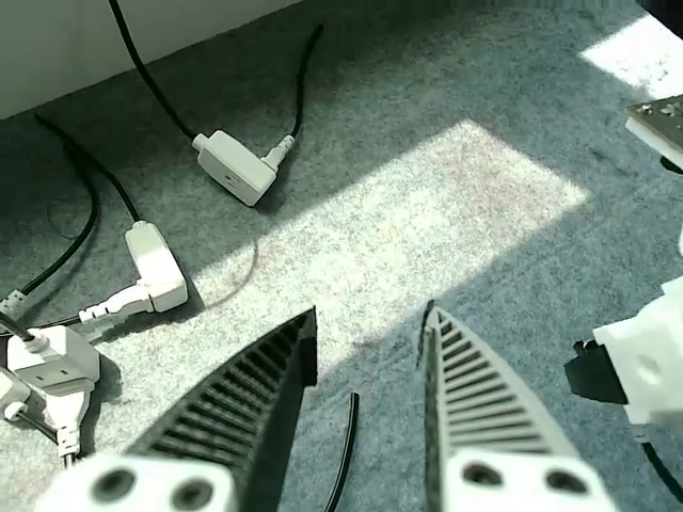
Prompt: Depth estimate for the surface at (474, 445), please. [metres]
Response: 0.083

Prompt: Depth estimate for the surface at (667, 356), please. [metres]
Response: 0.163

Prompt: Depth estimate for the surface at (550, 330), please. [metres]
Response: 0.320

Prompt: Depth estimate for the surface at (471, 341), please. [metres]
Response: 0.113

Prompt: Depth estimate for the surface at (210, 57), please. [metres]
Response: 0.397

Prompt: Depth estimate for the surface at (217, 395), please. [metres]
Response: 0.097

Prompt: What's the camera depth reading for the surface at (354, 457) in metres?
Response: 0.277

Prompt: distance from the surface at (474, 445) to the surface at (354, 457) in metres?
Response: 0.212

